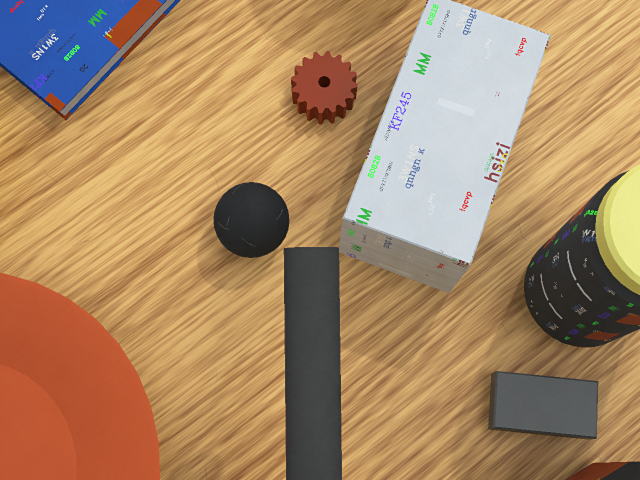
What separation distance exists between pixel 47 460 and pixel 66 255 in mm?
108

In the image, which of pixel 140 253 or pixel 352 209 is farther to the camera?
pixel 140 253

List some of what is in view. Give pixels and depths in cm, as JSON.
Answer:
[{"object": "box", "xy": [442, 144], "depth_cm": 45.4}, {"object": "gear", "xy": [324, 87], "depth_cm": 53.6}]

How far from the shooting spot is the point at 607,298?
398 millimetres

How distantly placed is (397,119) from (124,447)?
212 millimetres

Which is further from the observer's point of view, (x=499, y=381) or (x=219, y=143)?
(x=219, y=143)

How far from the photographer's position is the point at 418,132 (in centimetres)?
45.6

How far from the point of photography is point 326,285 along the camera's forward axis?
14.46 inches

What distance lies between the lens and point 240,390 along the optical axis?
49.7 centimetres

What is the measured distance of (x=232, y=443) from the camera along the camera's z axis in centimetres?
49.1

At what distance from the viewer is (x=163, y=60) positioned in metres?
0.541

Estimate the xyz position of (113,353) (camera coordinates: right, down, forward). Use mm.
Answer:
(-105, 58, 483)

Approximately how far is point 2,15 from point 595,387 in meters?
0.379

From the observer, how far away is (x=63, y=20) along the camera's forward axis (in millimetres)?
531

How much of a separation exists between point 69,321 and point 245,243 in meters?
0.099

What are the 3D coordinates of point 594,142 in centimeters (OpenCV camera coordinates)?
(15.4, -5.5, 53.1)

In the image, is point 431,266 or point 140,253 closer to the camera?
point 431,266

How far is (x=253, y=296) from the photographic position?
50.9 centimetres
